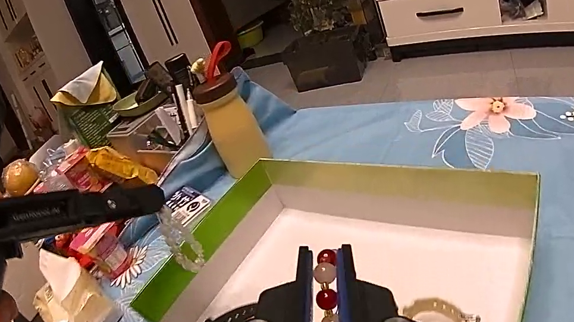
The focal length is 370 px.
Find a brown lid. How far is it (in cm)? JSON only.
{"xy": [215, 89], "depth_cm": 44.7}
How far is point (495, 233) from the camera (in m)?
0.29
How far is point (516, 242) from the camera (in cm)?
27.9
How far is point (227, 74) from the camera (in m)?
0.47
